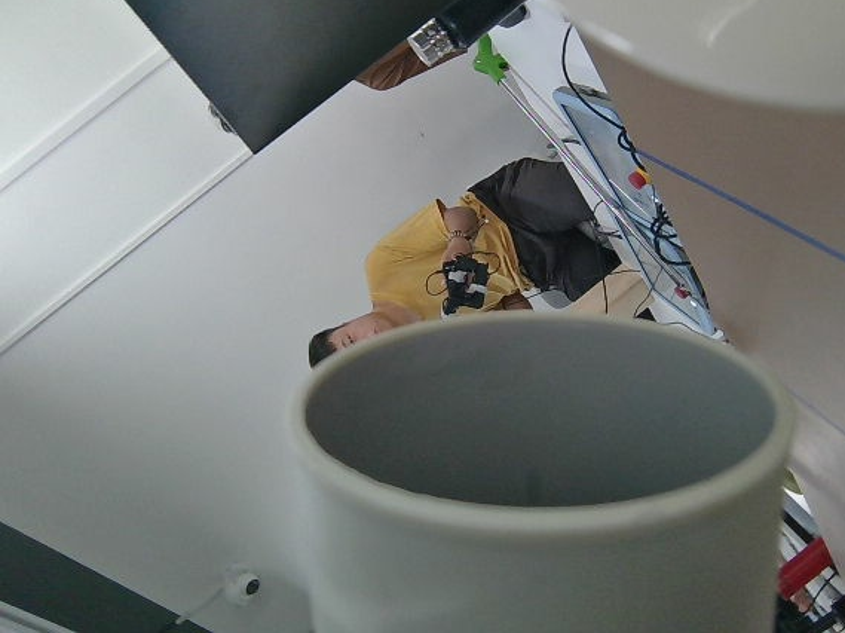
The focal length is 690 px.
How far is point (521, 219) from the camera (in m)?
2.015
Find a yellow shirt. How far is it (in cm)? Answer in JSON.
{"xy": [404, 265], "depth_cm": 211.9}
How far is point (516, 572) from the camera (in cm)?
9.0
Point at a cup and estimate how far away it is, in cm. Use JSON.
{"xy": [526, 473], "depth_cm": 15.9}
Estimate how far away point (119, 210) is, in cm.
255.5
